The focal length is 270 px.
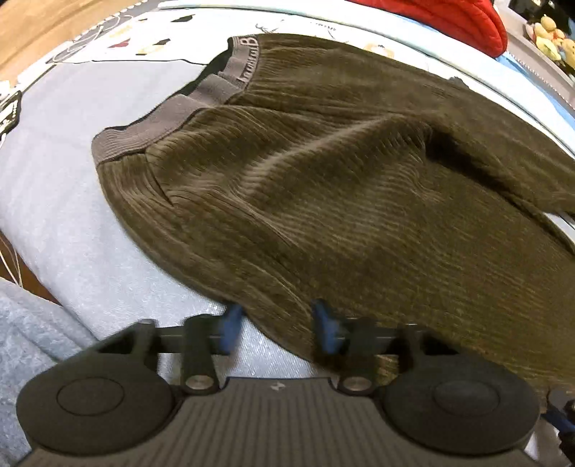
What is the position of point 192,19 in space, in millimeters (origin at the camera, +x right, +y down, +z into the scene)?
(-205, -508, 438)

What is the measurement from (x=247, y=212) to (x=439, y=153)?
0.215 metres

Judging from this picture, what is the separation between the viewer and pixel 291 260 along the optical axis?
15.8cm

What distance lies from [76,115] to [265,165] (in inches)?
12.49

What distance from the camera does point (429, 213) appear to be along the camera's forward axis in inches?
7.46

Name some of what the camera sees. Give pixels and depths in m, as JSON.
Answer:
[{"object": "pale blue bed cover", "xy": [65, 187], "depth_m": 0.208}]

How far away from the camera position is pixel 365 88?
29.1 cm

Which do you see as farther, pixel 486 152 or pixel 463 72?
pixel 463 72

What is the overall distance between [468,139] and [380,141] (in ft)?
0.439

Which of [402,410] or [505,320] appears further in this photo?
[505,320]

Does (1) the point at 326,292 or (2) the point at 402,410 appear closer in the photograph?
(2) the point at 402,410

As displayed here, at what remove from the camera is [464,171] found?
0.231 m

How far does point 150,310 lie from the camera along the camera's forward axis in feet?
0.532

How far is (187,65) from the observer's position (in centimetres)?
31.6

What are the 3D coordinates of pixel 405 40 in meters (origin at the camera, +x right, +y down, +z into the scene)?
(0.287, -0.461, 0.443)

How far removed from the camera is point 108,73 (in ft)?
1.047

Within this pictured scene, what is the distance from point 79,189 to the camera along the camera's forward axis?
0.207 meters

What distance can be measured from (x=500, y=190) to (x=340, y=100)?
0.208 meters
